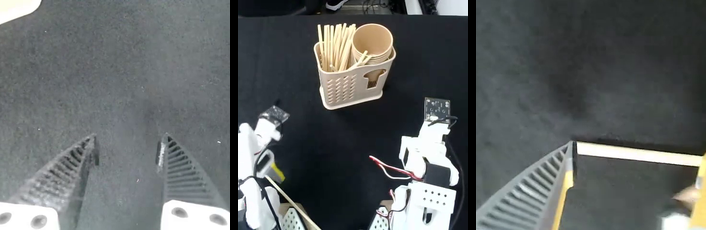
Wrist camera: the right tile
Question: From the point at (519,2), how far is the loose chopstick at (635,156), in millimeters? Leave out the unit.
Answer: 96

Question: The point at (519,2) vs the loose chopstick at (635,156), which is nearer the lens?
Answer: point at (519,2)

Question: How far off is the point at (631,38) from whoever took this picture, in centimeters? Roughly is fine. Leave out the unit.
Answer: 12

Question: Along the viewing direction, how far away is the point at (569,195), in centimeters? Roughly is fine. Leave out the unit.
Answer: 16

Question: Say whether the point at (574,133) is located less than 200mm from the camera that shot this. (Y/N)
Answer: Y

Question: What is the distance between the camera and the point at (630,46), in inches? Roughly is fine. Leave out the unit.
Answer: 5

